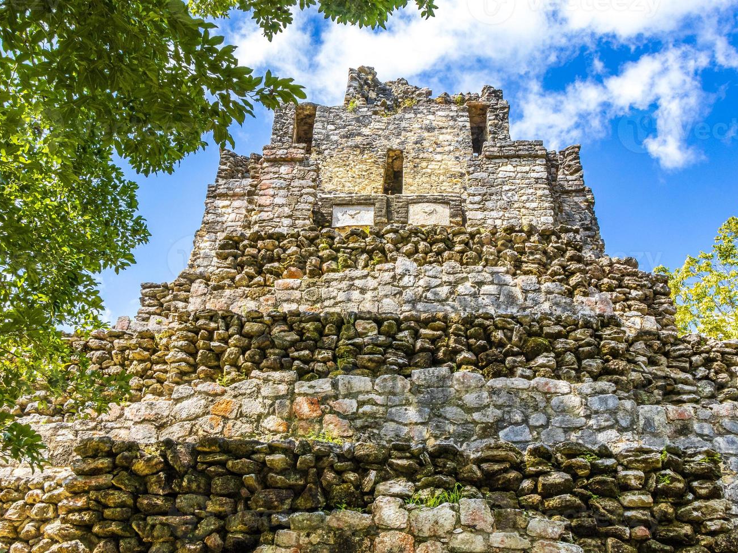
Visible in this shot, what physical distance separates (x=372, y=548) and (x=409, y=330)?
7.47ft

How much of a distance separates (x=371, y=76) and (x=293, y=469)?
9.46 m

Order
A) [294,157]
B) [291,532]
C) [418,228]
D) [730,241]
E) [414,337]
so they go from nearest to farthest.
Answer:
[291,532] < [414,337] < [418,228] < [294,157] < [730,241]

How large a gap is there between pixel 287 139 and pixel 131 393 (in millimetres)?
6719

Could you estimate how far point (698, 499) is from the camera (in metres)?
4.01

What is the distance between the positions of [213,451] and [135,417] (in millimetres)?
1739

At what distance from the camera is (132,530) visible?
148 inches

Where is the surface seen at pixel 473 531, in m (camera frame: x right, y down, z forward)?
(0.68, 1.66, 3.70)

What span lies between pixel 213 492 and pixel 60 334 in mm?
3307

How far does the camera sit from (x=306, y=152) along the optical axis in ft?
34.7

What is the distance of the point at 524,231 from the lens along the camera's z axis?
7022 mm

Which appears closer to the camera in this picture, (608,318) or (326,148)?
(608,318)

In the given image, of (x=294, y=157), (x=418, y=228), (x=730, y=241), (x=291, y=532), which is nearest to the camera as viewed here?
(x=291, y=532)

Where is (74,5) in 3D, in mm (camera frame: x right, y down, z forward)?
(-1608, -1478, 3139)

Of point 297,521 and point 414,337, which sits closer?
point 297,521

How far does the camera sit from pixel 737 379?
5.84 metres

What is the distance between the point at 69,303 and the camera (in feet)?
16.9

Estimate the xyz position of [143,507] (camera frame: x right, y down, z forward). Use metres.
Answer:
(-1.49, 1.53, 3.80)

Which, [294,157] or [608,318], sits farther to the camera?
[294,157]

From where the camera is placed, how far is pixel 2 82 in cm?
374

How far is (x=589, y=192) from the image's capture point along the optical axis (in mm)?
9725

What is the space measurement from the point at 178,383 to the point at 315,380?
4.46 feet

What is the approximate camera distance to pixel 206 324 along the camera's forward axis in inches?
222
